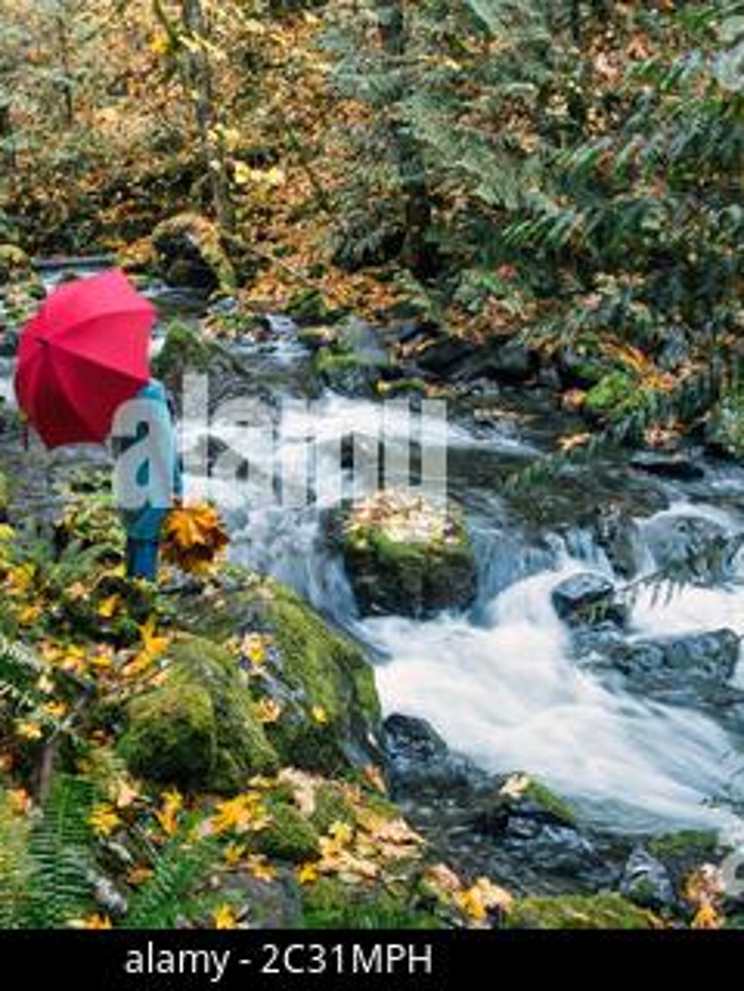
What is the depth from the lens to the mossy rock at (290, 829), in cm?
444.9
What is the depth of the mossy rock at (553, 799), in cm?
640.6
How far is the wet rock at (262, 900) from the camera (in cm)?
371.8
